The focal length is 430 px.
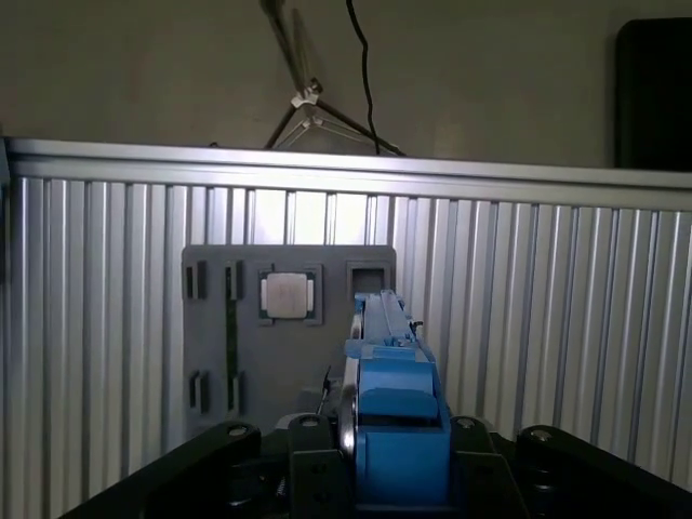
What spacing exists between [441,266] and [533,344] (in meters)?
0.120

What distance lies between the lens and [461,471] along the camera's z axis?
0.300 ft

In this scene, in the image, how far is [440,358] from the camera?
42.1cm

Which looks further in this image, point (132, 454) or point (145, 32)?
point (145, 32)

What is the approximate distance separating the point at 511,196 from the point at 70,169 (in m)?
0.427

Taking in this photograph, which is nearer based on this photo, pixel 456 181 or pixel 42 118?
pixel 456 181

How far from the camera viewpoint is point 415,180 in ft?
1.355

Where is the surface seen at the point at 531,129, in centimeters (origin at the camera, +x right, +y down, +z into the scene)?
(52.4, -38.4, 119.8)

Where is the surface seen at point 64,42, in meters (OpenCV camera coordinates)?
(-0.810, -0.643, 1.221)

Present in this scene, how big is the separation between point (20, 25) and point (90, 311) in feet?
4.247

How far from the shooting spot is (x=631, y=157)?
1.114 meters

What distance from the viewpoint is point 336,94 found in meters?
1.200

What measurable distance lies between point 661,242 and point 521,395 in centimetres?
20.4

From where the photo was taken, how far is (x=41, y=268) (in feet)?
1.362

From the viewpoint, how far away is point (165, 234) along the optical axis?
414mm

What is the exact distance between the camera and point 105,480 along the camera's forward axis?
425 mm

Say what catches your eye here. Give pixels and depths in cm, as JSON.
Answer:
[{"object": "blue bracket", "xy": [394, 423], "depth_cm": 11.0}]

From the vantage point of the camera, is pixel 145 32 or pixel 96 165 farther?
pixel 145 32
